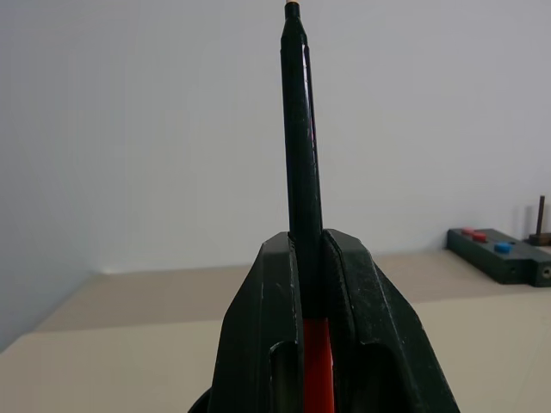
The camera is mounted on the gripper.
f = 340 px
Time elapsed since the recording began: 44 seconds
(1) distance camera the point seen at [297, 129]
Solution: about 9.8 centimeters
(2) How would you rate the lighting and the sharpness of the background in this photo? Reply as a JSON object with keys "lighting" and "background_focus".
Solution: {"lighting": "dim and even", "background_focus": "slightly soft"}
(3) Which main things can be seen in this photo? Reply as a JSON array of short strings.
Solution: ["dark gripper fingers", "slim dark tapered object", "dark green box with red and blue buttons", "thin dark upright post", "pale tabletop", "plain wall"]
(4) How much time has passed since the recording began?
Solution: 44 seconds
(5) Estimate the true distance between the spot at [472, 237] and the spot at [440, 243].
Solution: about 7.7 centimeters
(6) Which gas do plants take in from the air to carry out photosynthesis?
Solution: Plants take in carbon dioxide for photosynthesis.
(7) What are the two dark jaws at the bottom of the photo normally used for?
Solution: They are used to grip and hold objects.
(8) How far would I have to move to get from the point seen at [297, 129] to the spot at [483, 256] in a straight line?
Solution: about 55.8 centimeters
